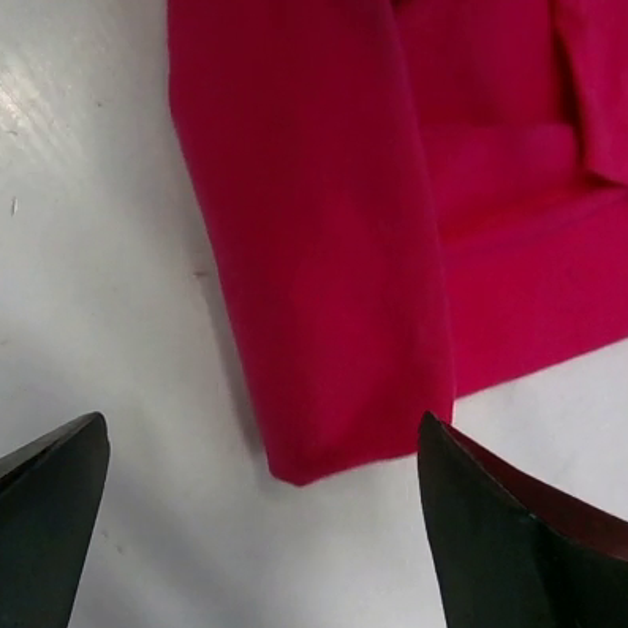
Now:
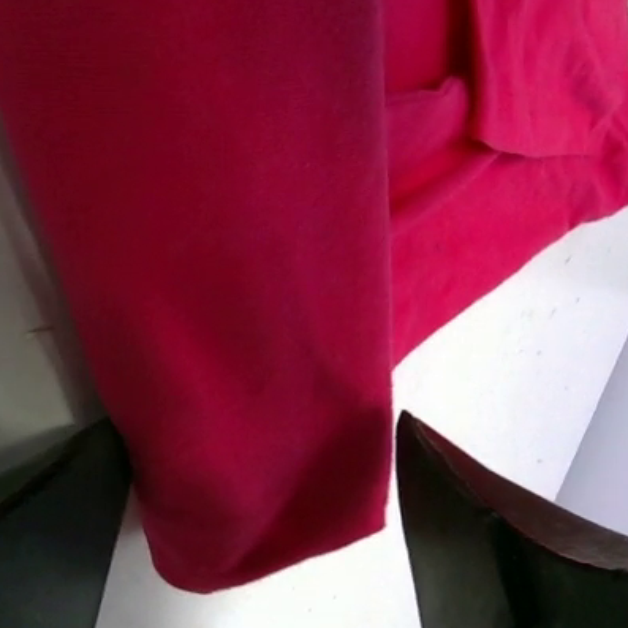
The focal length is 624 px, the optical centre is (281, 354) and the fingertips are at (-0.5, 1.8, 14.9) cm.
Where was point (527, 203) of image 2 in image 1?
out of view
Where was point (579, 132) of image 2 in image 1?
out of view
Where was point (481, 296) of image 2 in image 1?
out of view
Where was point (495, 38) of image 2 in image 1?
[607, 90]
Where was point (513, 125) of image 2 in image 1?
out of view
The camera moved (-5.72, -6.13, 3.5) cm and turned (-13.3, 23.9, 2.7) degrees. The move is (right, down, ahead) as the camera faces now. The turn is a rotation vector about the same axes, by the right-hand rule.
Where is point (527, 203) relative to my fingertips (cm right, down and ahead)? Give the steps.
In image 1: out of view, so can't triangulate
Estimated depth ≈ 29.4 cm
Right of the camera = (x − centre x) × depth / focal length = (527 − 281) × 29.4 / 624 = 11.6 cm
Down from the camera = (y − centre y) × depth / focal length = (203 − 354) × 29.4 / 624 = -7.1 cm
From the fingertips = (right, down, depth) − fingertips = (11.6, -7.1, 29.4) − (-0.5, 1.8, 14.9) = (12.1, -8.9, 14.5) cm
Between the fingers? no
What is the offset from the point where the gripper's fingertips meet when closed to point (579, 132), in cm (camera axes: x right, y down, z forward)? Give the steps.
In image 1: out of view, so can't triangulate
Estimated depth ≈ 31.7 cm
Right of the camera ≈ 15.3 cm
Down from the camera ≈ -11.4 cm
From the fingertips = (right, down, depth) − fingertips = (15.3, -11.4, 31.7) − (-0.5, 1.8, 14.9) = (15.8, -13.2, 16.8) cm
Between the fingers? no
